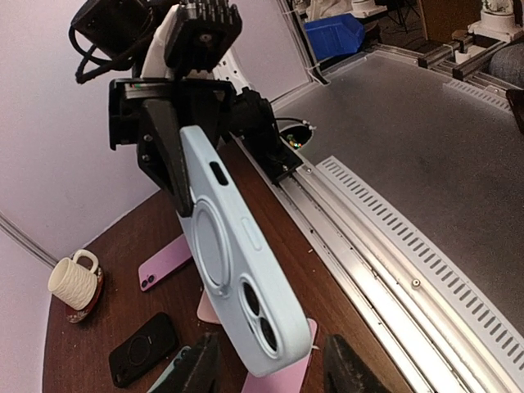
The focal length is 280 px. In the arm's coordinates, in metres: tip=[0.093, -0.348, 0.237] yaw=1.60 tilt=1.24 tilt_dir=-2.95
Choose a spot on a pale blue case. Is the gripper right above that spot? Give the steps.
Pale blue case: at (233, 257)
Where the gripper would land: (277, 350)
Offset right in the image: about -0.017 m
Offset up in the image: about 0.042 m
Image right, in the arm's axes = (cos(yaw), sin(yaw)) = (cos(1.60), sin(1.60)) = (-0.029, 1.000)
Image up, in the arm's axes = (-sin(yaw), cos(yaw)) = (-1.000, -0.029)
Move = offset right * image right + offset up * image up = -0.017 * (-0.029, 1.000) + 0.042 * (-1.000, -0.029) = (-0.042, -0.018) m
Goal = tip + move = (0.093, -0.348) + (-0.042, -0.018) = (0.051, -0.366) m
Length of the move = sqrt((-0.042)^2 + (-0.018)^2) = 0.046 m
Lined up (within 0.02 m)? 0.046 >= 0.02, so no
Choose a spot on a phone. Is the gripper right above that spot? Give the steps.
Phone: at (153, 340)
Where the gripper would land: (277, 350)
Offset right in the image: about -0.299 m
Offset up in the image: about 0.079 m
Image right, in the arm's axes = (cos(yaw), sin(yaw)) = (cos(1.60), sin(1.60)) = (-0.029, 1.000)
Image up, in the arm's axes = (-sin(yaw), cos(yaw)) = (-1.000, -0.029)
Move = offset right * image right + offset up * image up = -0.299 * (-0.029, 1.000) + 0.079 * (-1.000, -0.029) = (-0.070, -0.301) m
Goal = tip + move = (0.093, -0.348) + (-0.070, -0.301) = (0.023, -0.649) m
Length of the move = sqrt((-0.070)^2 + (-0.301)^2) = 0.309 m
Lined up (within 0.02 m)? 0.309 >= 0.02, so no
